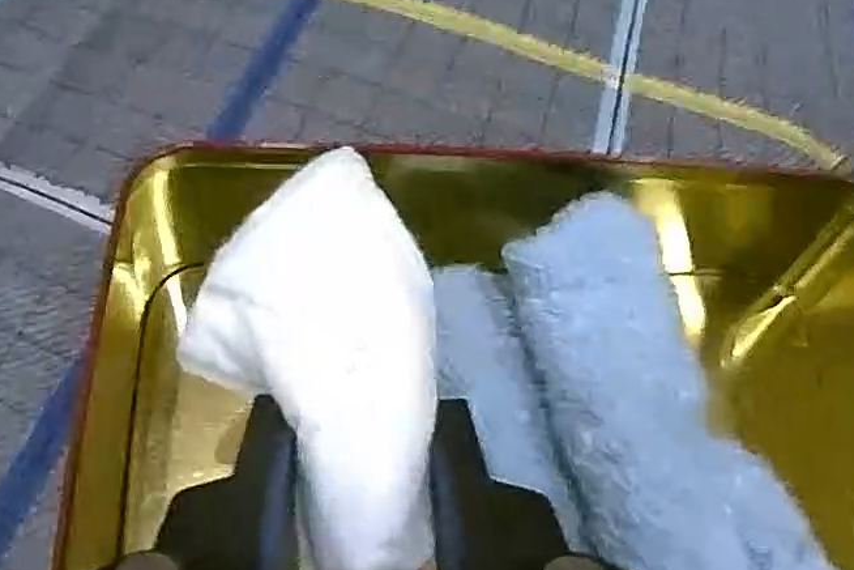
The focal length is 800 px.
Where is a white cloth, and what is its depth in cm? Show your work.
Pixel: (316, 307)
Opposite edges: (254, 211), (425, 564)
Span in pixels = sqrt((425 - 254)**2 + (564 - 211)**2) = 392 px
True span ~ 6.0 cm
Depth = focal length * true span / span in pixels = 800 * 6.0 / 392 = 12.2 cm
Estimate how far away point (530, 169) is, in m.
0.162
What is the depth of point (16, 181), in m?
0.209
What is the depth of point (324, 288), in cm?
11.8
